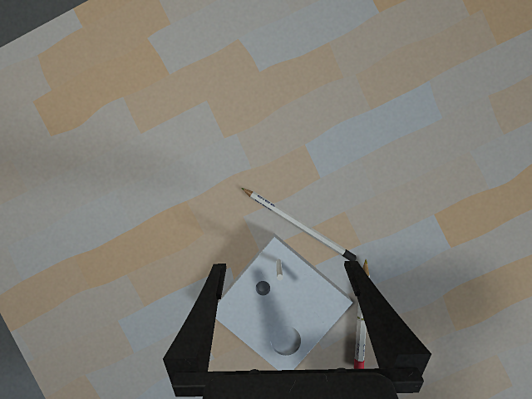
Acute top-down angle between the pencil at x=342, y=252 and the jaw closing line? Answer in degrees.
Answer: roughly 34 degrees
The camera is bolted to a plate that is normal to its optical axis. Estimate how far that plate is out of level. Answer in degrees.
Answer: roughly 3 degrees
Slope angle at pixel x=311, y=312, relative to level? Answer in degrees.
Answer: roughly 0 degrees
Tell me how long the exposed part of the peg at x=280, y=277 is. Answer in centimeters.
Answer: roughly 4 cm
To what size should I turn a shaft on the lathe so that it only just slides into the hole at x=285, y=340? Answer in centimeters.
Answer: roughly 3 cm
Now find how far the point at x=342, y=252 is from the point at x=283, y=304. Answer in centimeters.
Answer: roughly 7 cm
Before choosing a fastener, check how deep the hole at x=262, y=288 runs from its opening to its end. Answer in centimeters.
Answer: roughly 1 cm
